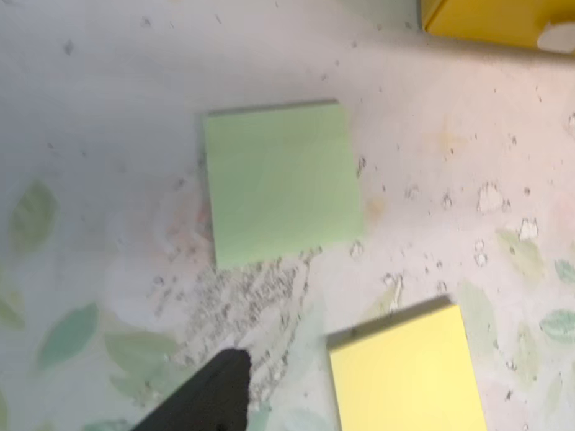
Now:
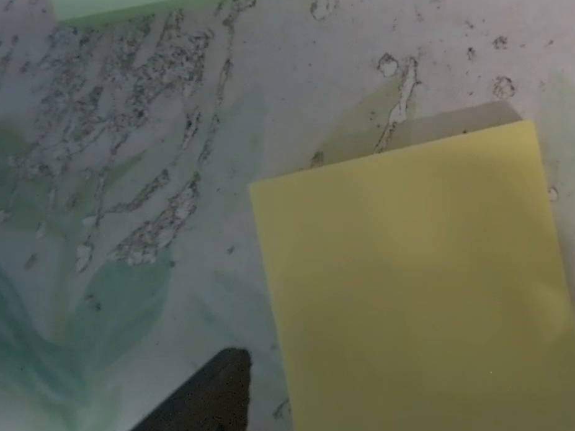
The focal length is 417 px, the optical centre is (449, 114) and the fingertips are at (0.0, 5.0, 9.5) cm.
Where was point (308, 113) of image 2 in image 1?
[348, 309]
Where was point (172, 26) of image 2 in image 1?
[274, 266]
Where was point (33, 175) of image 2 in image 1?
[181, 365]
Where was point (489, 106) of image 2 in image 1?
[436, 297]
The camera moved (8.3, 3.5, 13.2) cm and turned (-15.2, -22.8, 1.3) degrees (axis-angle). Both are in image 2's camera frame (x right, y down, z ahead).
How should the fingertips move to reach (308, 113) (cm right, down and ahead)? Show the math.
Same point in image 1: (348, 309)
Lens distortion: small
With the camera's turn undone = (348, 309) rotated by (15.2, 22.8, -1.3) degrees = (522, 184)
Shift in x = 522 - 308 = 214 px
Pixels from centre = 522 - 449 = 73 px
Depth = (focal length · move right - pixels from centre · move ahead) / shift = (417 · 8.3 - 73 · 13.2) / 214 = (3461.1 - 963.6) / 214 = 2497.5 / 214 = 11.7 cm
Right of the camera = (x - centre x) · depth / focal length = (308 - 449) · 11.7 / 417 = -4.0 cm
Down from the camera = (y - centre y) · depth / focal length = (113 - 114) · 11.7 / 417 = 0.0 cm
From the fingertips = (right, down, depth) - fingertips = (-4.0, 0.0, 11.7) - (0.0, 5.0, 9.5) = (-4.0, -5.0, 2.2) cm
Would closing now pinch that exact spot? no
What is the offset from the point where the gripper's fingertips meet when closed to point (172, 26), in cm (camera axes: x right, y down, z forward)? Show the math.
Same point in image 1: (274, 266)
Lens distortion: small
With the camera's turn undone = (274, 266) rotated by (15.2, 22.8, -1.3) degrees = (456, 143)
Shift in x = 456 - 172 = 284 px
Pixels from centre = 456 - 449 = 7 px
Depth = (focal length · move right - pixels from centre · move ahead) / shift = (417 · 8.3 - 7 · 13.2) / 284 = (3461.1 - 92.4) / 284 = 3368.7 / 284 = 11.9 cm
Right of the camera = (x - centre x) · depth / focal length = (172 - 449) · 11.9 / 417 = -7.9 cm
Down from the camera = (y - centre y) · depth / focal length = (26 - 114) · 11.9 / 417 = -2.5 cm
From the fingertips = (right, down, depth) - fingertips = (-7.9, -2.5, 11.9) - (0.0, 5.0, 9.5) = (-7.9, -7.5, 2.4) cm
Would closing now pinch that exact spot? no
